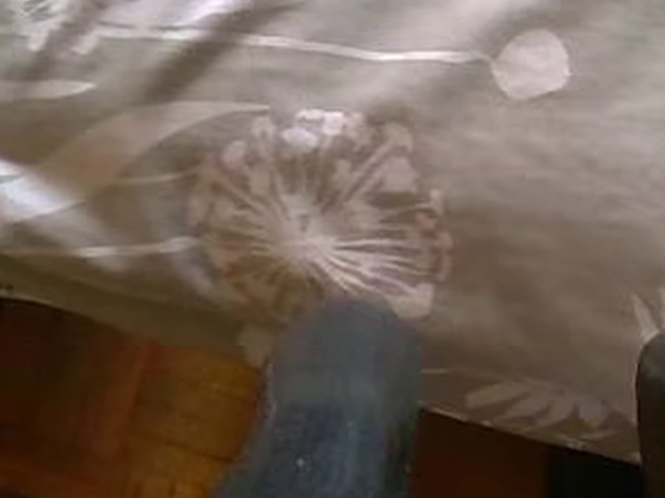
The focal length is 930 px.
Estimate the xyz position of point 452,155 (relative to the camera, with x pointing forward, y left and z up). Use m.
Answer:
(0.265, -0.034, 0.027)

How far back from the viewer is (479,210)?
26.5cm

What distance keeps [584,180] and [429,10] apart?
0.07 meters

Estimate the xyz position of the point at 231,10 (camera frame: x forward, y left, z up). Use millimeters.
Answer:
(282, 29, 70)

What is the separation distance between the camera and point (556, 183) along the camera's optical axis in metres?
0.26

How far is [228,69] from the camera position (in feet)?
0.93

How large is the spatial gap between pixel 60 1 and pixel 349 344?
241mm

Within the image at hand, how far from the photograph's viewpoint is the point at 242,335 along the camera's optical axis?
0.33m

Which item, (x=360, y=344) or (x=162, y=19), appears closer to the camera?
(x=360, y=344)

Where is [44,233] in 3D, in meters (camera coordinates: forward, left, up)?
(0.315, 0.092, 0.005)

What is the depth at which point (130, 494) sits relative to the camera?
79.2 centimetres

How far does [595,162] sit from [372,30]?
0.07 meters

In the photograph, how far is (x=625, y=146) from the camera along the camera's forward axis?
25.0 cm

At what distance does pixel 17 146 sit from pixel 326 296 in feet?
0.35

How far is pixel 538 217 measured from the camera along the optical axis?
10.20 inches

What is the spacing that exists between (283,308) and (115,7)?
0.10 m

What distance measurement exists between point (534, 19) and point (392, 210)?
0.07 meters

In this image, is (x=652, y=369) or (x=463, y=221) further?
(x=463, y=221)

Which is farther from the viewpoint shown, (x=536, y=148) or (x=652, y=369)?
(x=536, y=148)

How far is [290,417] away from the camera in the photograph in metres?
0.07

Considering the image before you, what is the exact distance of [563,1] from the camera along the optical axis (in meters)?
0.26
